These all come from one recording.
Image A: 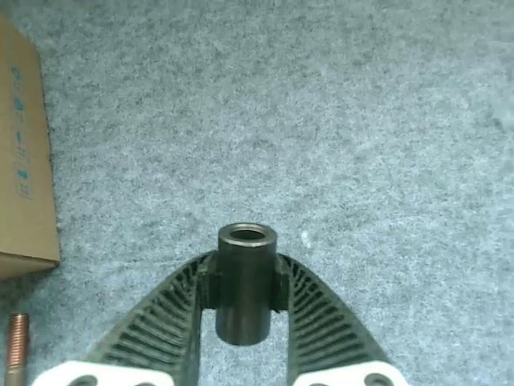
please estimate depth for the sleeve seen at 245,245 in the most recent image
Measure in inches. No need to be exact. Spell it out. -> four inches
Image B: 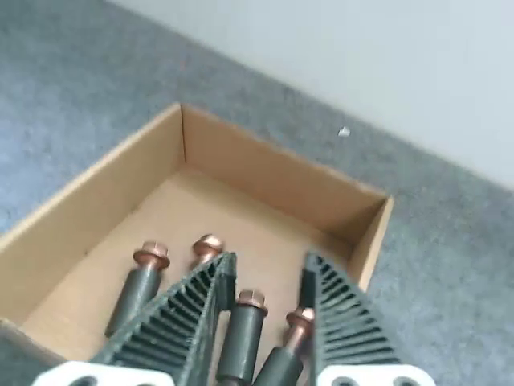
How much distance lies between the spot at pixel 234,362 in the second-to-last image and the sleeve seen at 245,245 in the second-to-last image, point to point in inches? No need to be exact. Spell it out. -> four inches
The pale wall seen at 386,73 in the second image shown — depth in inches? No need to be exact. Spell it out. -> twelve inches
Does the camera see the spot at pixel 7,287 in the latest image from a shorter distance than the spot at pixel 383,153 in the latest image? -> yes
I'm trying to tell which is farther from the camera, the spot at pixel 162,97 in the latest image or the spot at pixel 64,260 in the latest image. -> the spot at pixel 162,97 in the latest image
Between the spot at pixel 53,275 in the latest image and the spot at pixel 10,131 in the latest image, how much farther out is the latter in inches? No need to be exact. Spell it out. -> three inches
